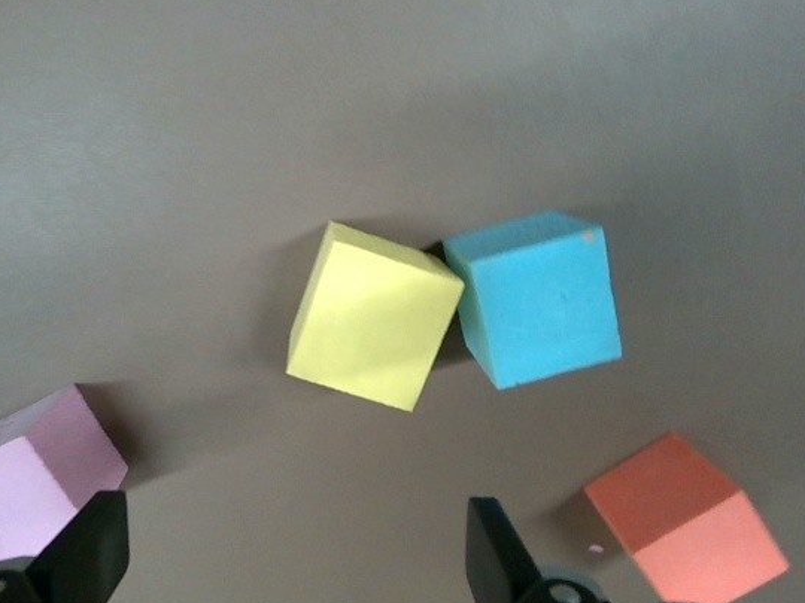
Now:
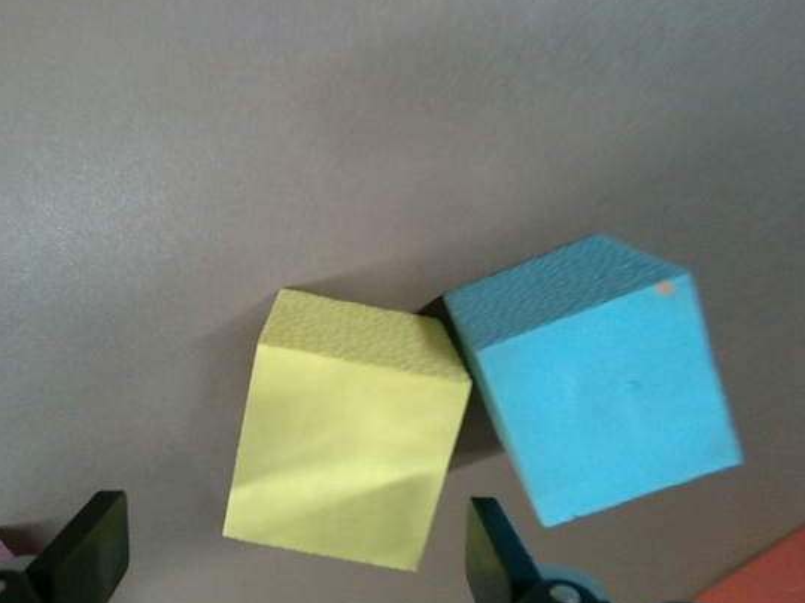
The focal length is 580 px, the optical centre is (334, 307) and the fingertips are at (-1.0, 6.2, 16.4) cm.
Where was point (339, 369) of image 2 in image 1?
[381, 263]
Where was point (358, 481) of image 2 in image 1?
[383, 342]
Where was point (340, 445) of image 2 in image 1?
[375, 316]
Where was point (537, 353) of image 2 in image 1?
[506, 269]
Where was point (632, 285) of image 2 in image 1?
[568, 233]
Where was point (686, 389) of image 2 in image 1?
[594, 304]
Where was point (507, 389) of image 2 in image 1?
[485, 290]
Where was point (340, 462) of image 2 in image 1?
[373, 327]
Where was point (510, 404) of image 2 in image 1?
[486, 301]
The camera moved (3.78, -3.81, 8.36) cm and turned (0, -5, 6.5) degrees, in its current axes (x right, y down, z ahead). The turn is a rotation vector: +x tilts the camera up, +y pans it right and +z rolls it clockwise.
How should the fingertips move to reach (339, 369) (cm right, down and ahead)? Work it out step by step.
Match in image 1: (381, 263)
Lens distortion: small
Without the rotation = (381, 263) rotated by (0, 5, -6.5) degrees = (427, 255)
Shift in y = 255 - 369 = -114 px
Pixels from centre = 255 - 307 = -52 px
Depth = (focal length * move down - pixels from centre * move ahead) / shift = (580 * (-3.81) - (-52) * 8.36) / (-114) = (-2209.8 - (-434.72)) / (-114) = -1775.08 / (-114) = 15.6 cm
Right of the camera = (x - centre x) * depth / focal length = (339 - 334) * 15.6 / 580 = 0.1 cm
Down from the camera = (y - centre y) * depth / focal length = (369 - 307) * 15.6 / 580 = 1.7 cm
From the fingertips = (right, down, depth) - fingertips = (0.1, 1.7, 15.6) - (-1.0, 6.2, 16.4) = (1.1, -4.5, -0.8) cm
Between the fingers? no
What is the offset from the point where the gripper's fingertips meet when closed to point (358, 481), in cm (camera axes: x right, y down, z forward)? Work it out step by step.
Match in image 1: (383, 342)
Lens distortion: small
Without the rotation = (383, 342) rotated by (0, 5, -6.5) degrees = (438, 334)
Shift in y = 334 - 481 = -147 px
Pixels from centre = 334 - 307 = 27 px
Depth = (focal length * move down - pixels from centre * move ahead) / shift = (580 * (-3.81) - 27 * 8.36) / (-147) = (-2209.8 - 225.72) / (-147) = -2435.52 / (-147) = 16.6 cm
Right of the camera = (x - centre x) * depth / focal length = (358 - 334) * 16.6 / 580 = 0.7 cm
Down from the camera = (y - centre y) * depth / focal length = (481 - 307) * 16.6 / 580 = 5.0 cm
From the fingertips = (right, down, depth) - fingertips = (0.7, 5.0, 16.6) - (-1.0, 6.2, 16.4) = (1.7, -1.2, 0.2) cm
Between the fingers? maybe
